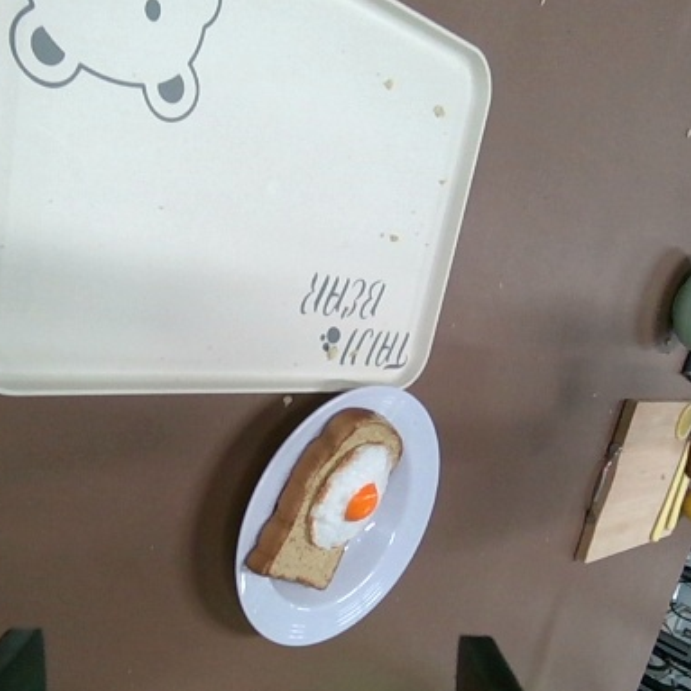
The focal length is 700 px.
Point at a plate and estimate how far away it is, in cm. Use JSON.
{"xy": [296, 616], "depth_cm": 55.4}
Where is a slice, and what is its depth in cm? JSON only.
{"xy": [287, 554], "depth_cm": 49.5}
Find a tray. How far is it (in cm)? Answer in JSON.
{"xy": [221, 161], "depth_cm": 41.2}
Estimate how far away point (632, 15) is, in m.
0.655
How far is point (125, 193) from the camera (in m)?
0.380
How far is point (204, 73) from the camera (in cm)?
38.9
